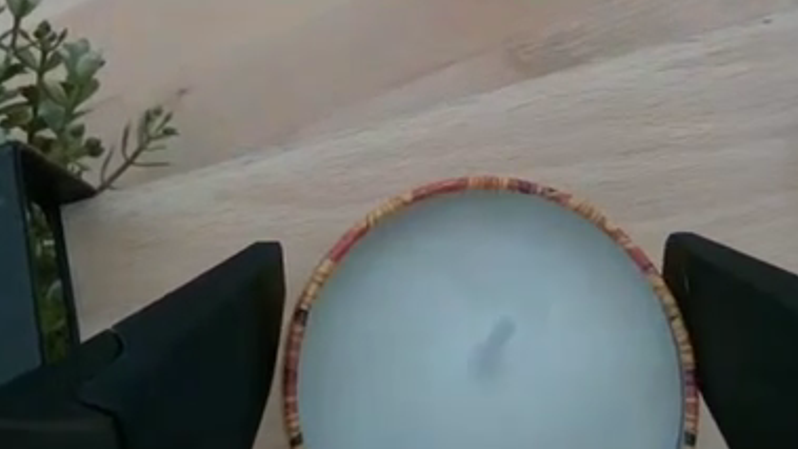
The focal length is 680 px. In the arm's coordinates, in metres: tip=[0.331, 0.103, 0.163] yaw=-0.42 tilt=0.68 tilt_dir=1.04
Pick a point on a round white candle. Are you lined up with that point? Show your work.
Round white candle: at (491, 363)
Going straight down, the gripper lands at: (468, 261)
Offset right in the picture ≈ 0.002 m
Offset up in the picture ≈ -0.015 m
Picture right, in the arm's axes = (cos(yaw), sin(yaw)) = (cos(-0.42), sin(-0.42)) = (0.913, -0.408)
Picture up, in the arm's axes = (-sin(yaw), cos(yaw)) = (0.408, 0.913)
Move = offset right × picture right + offset up × picture up = 0.002 × (0.913, -0.408) + (-0.015) × (0.408, 0.913) = (-0.004, -0.015) m
Goal = tip + move = (0.331, 0.103) + (-0.004, -0.015) = (0.327, 0.088) m
Distance to move = √((-0.004)² + (-0.015)²) = 0.016 m
Lined up (within 0.02 m)? 0.016 < 0.02, so yes
